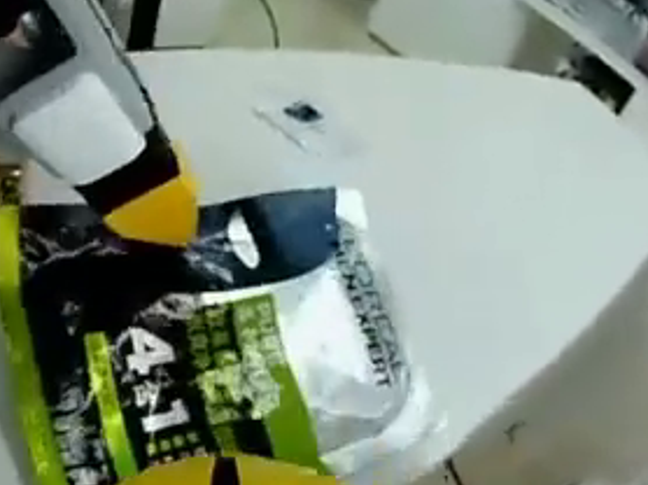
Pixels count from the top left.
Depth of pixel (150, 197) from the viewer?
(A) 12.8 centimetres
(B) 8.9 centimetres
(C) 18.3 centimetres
(A) 12.8 centimetres
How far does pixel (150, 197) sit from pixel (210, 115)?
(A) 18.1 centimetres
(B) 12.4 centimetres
(A) 18.1 centimetres
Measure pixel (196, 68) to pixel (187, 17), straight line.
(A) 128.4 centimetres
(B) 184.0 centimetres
(B) 184.0 centimetres
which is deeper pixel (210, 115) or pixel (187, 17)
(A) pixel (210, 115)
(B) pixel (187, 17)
(B) pixel (187, 17)
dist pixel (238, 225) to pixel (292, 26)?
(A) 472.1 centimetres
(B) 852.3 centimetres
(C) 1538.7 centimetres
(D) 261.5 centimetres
(D) 261.5 centimetres
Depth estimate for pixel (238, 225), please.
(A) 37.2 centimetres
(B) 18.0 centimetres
(B) 18.0 centimetres
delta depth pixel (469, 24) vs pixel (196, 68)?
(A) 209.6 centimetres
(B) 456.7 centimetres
(A) 209.6 centimetres
